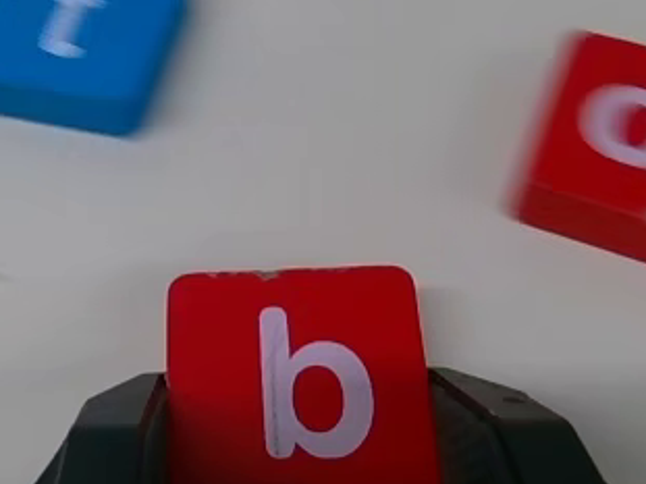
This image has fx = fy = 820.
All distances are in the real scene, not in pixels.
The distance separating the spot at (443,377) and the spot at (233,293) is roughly 2.7 cm.
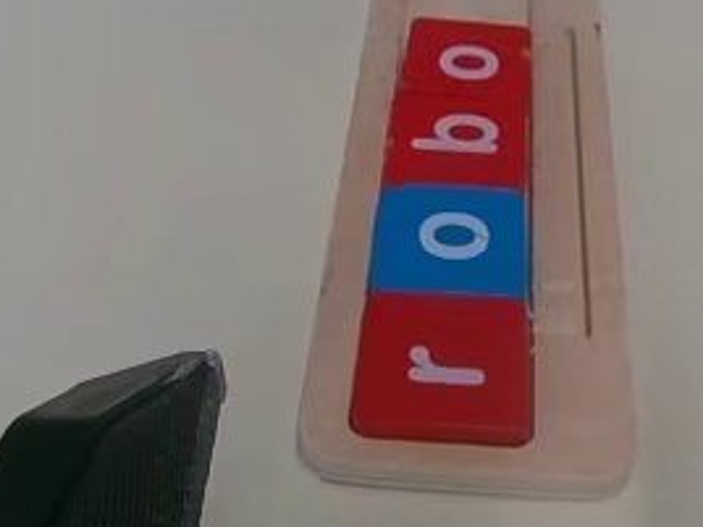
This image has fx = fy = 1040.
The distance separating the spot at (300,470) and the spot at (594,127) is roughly 12.5 cm.
